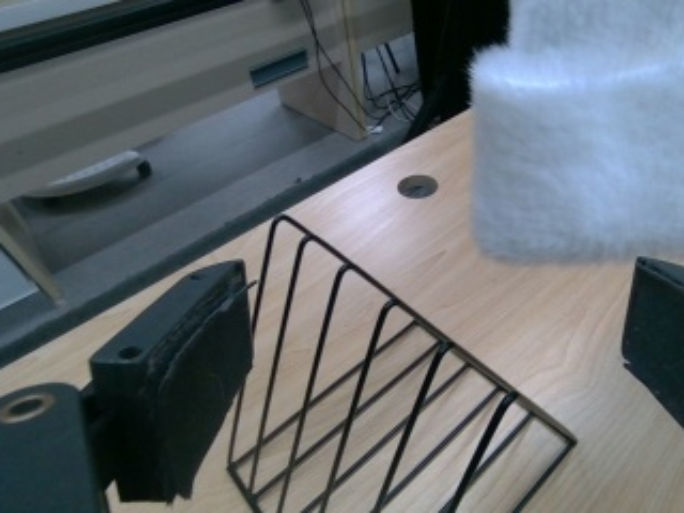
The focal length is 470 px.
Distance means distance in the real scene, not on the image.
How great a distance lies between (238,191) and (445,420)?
1467 mm

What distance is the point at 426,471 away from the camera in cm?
31.4

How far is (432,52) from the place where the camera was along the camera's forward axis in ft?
5.27

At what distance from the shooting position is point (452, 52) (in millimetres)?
1470

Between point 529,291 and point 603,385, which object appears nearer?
point 603,385

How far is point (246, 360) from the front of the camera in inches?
3.68

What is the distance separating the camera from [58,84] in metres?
1.19

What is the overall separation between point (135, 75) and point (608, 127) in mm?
1371

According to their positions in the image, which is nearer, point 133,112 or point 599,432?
point 599,432

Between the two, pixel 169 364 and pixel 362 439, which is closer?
pixel 169 364

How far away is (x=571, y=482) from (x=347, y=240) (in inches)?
12.11

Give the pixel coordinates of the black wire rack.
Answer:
[383, 417]

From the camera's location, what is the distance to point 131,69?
1.26 m

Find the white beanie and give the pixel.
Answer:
[663, 129]

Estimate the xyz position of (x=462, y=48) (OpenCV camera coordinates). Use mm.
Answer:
(384, -661, 1436)

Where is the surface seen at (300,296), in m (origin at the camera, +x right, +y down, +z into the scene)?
(-0.039, 0.038, 0.456)

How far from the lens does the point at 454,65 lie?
4.897 feet

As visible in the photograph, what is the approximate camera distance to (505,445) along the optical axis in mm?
314

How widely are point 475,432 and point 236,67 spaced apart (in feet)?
4.48
